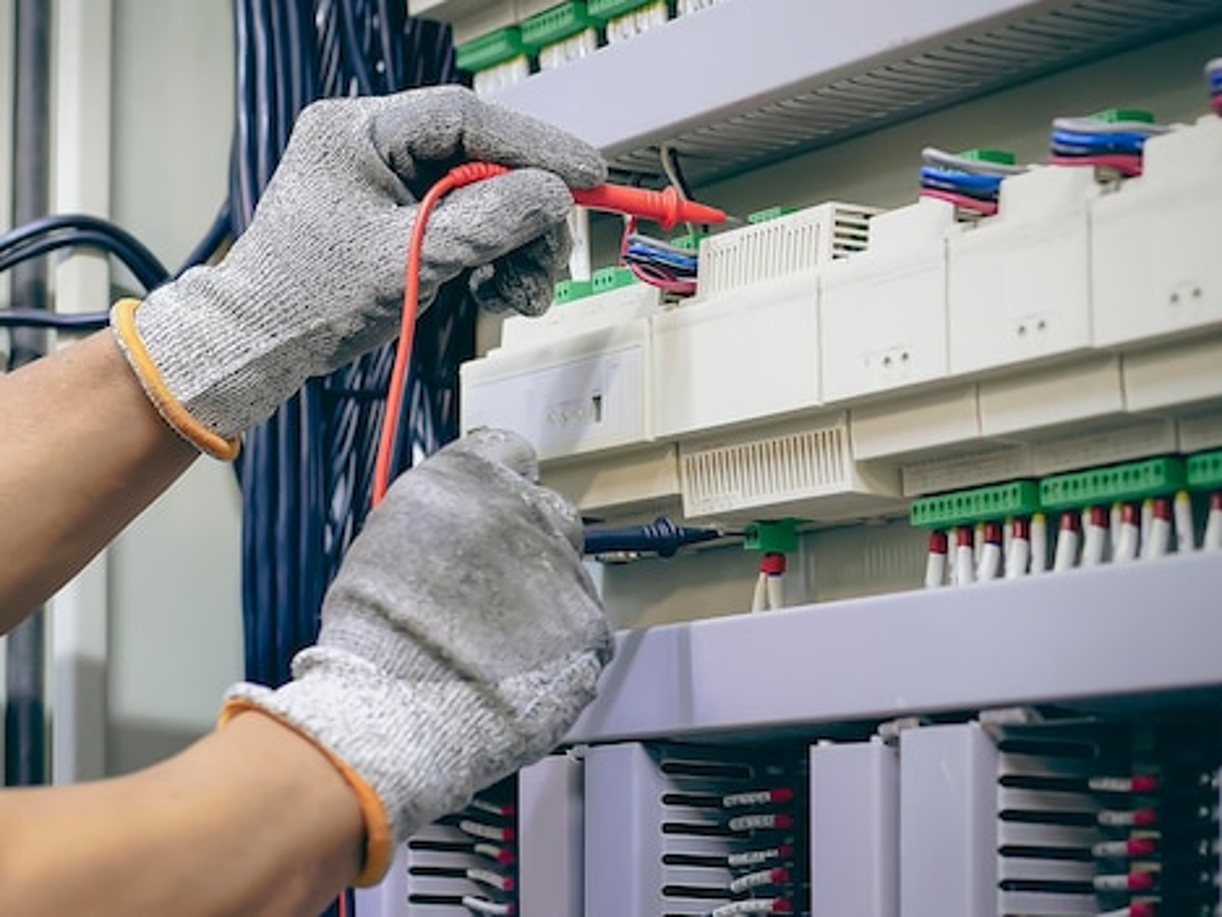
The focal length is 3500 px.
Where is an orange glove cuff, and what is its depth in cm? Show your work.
Location: (359, 787)
Edges: (241, 698), (390, 866)
Size in the image = sqrt((390 - 241)^2 + (866 - 698)^2) = 225 px
Physical size: about 8.0 cm
Distance from the camera = focal length * physical size / size in the image = 3500 * 8.0 / 225 = 124.4 cm
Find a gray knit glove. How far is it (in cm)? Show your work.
Location: (353, 254)
Edges: (144, 380), (557, 129)
Size in the image = sqrt((557 - 144)^2 + (380 - 129)^2) = 483 px
Physical size: about 19.5 cm
Distance from the camera = focal length * physical size / size in the image = 3500 * 19.5 / 483 = 141.3 cm
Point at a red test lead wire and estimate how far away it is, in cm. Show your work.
Location: (411, 291)
Edges: (369, 502), (674, 186)
Size in the image = sqrt((674 - 369)^2 + (502 - 186)^2) = 439 px
Physical size: about 18.4 cm
Distance from the camera = focal length * physical size / size in the image = 3500 * 18.4 / 439 = 146.7 cm
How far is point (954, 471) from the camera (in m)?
1.399
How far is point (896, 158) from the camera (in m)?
1.535
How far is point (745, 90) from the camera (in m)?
1.458
